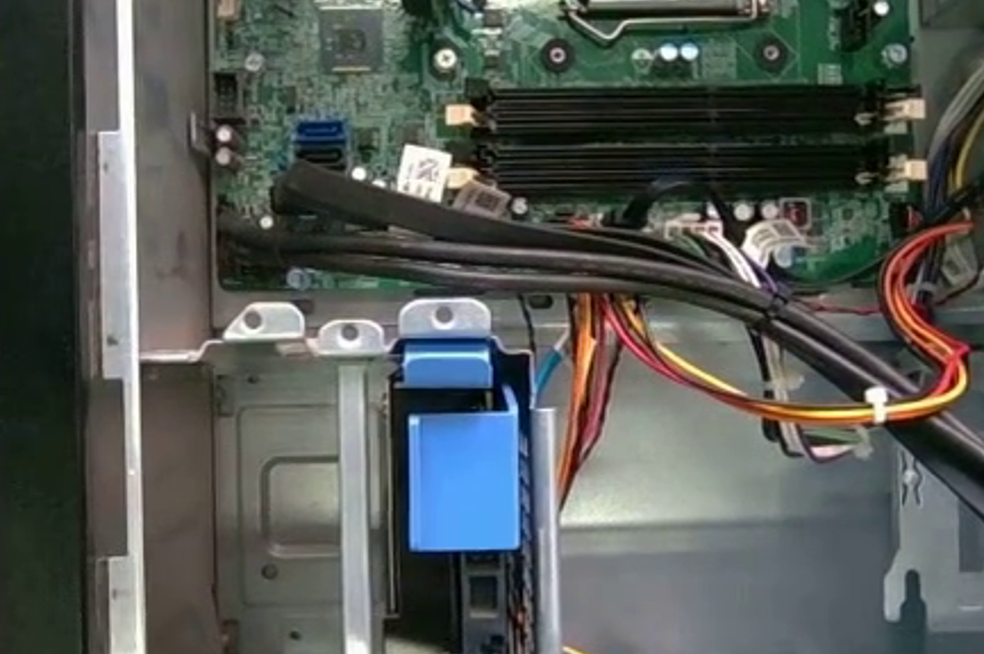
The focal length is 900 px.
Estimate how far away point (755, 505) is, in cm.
32.8
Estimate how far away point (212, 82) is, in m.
0.303
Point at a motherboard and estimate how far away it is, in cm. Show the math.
Location: (523, 1)
Edges: (214, 31), (910, 31)
Span in pixels = 910 - 214 = 696 px
Physical span: about 24.4 cm
Depth = focal length * physical span / span in pixels = 900 * 24.4 / 696 = 31.6 cm
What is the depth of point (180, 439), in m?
0.277
